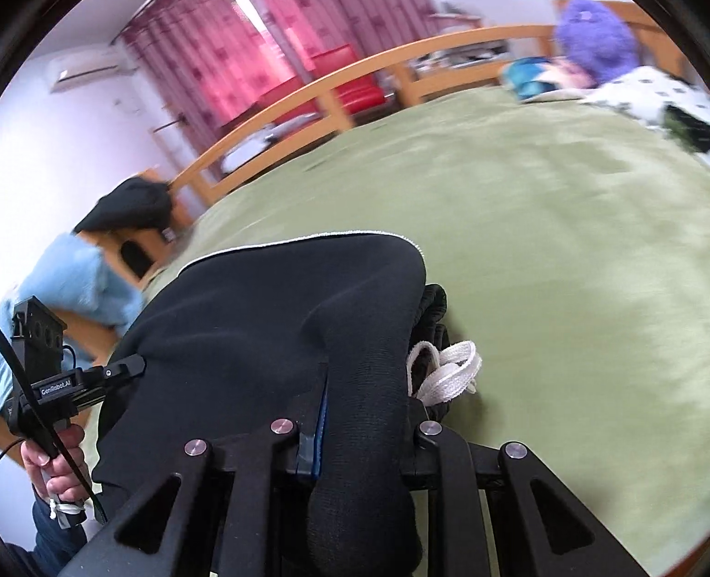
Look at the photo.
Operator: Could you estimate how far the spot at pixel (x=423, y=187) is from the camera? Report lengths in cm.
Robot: 43.7 cm
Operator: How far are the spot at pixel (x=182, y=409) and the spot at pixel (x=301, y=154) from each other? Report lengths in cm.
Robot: 105.2 cm
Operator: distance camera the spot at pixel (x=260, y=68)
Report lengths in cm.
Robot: 168.3 cm
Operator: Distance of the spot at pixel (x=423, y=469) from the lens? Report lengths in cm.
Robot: 6.4 cm
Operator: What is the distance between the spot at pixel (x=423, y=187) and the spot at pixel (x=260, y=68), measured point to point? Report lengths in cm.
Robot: 222.1 cm
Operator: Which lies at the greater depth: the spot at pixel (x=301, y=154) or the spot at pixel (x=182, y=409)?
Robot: the spot at pixel (x=301, y=154)
